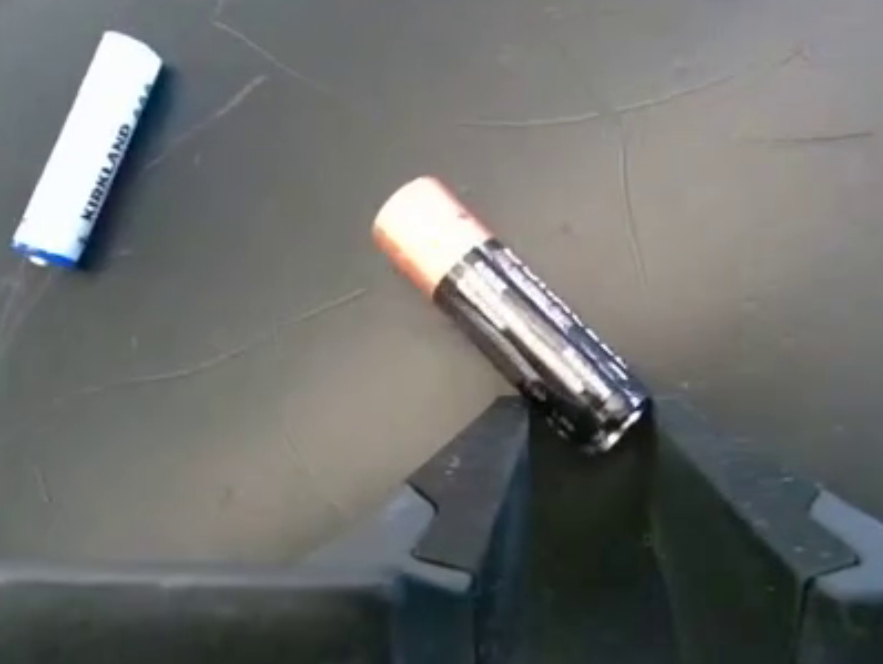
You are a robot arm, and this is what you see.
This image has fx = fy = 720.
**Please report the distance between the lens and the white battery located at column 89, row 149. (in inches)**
It's 5 in away.

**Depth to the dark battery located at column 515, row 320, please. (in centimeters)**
Close to 10 cm.

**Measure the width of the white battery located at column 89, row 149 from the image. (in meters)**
About 0.01 m.

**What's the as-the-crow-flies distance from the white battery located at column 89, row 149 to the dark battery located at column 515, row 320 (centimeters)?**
Approximately 8 cm.

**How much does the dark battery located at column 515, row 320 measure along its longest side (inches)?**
I'd say 2 in.

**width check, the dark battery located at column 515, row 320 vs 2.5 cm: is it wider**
No

